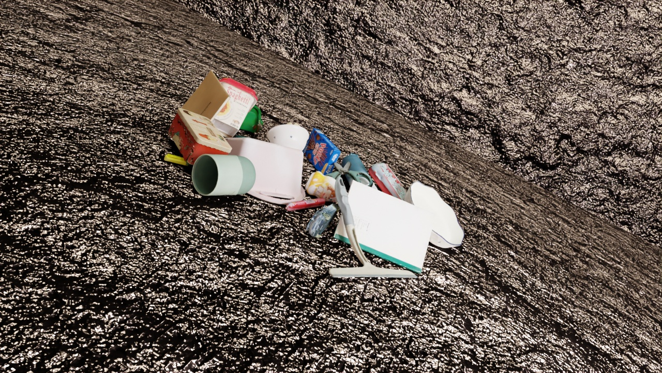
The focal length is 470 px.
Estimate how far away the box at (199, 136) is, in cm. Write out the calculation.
Edges: (178, 108), (216, 154)
True size ~ 13.2 cm
Apparent size = sqrt((216 - 178)**2 + (154 - 108)**2) = 60 px
Distance = focal length * true size / apparent size = 470 * 13.2 / 60 = 103.4 cm
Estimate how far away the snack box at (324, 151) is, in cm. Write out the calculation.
Edges: (314, 128), (325, 174)
True size ~ 14.0 cm
Apparent size = sqrt((325 - 314)**2 + (174 - 128)**2) = 47 px
Distance = focal length * true size / apparent size = 470 * 14.0 / 47 = 140.0 cm
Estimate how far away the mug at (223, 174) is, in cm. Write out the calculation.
Edges: (191, 174), (255, 174)
True size ~ 13.1 cm
Apparent size = 255 - 191 = 64 px
Distance = focal length * true size / apparent size = 470 * 13.1 / 64 = 96.2 cm
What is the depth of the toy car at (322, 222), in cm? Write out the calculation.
Edges: (332, 203), (312, 236)
True size ~ 8.2 cm
Apparent size = sqrt((332 - 312)**2 + (236 - 203)**2) = 39 px
Distance = focal length * true size / apparent size = 470 * 8.2 / 39 = 98.8 cm
